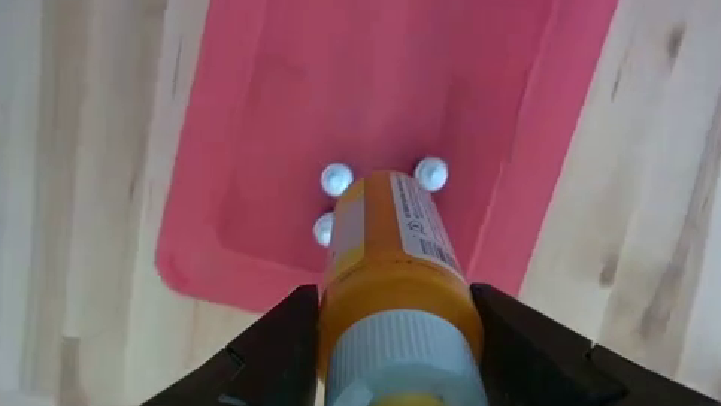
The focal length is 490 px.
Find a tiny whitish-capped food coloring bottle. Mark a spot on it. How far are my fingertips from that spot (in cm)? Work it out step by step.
Where the fingertips would meet: pixel (405, 315), depth ≈ 10.9 cm
Tiny whitish-capped food coloring bottle: pixel (400, 327), depth ≈ 8.1 cm
Ahead = object depth - fingertip depth = 8.1 - 10.9 = -2.8 cm
Right of the fingertips ≈ -0.4 cm
Down from the fingertips ≈ -0.3 cm
Straight-line distance = sqrt(ahead^2 + right^2 + down^2) = sqrt((-2.8)^2 + (-0.4)^2 + (-0.3)^2) = 2.8 cm
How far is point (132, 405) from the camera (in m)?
0.335
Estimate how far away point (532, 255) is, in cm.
31.6
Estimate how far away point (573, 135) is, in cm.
30.2
